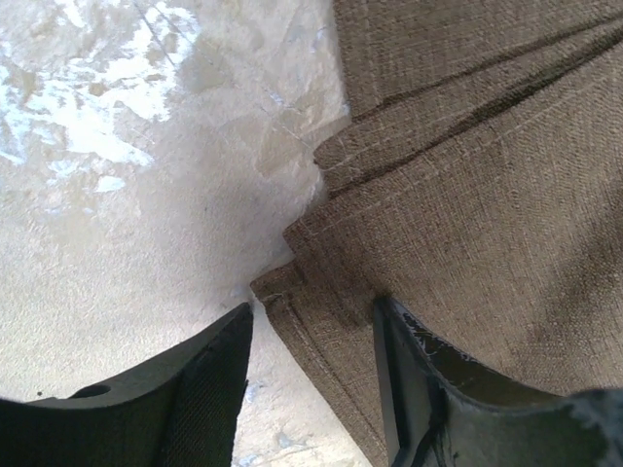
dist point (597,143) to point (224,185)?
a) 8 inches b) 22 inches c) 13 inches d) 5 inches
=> d) 5 inches
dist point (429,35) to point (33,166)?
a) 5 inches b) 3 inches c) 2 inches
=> a) 5 inches
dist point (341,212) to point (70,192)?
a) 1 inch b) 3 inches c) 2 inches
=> b) 3 inches
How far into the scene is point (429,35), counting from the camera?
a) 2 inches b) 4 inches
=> b) 4 inches
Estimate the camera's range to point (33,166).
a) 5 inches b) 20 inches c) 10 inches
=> a) 5 inches
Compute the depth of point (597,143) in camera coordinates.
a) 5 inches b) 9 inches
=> a) 5 inches
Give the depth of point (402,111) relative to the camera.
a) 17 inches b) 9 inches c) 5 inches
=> c) 5 inches
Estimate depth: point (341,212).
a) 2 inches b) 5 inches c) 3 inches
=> b) 5 inches
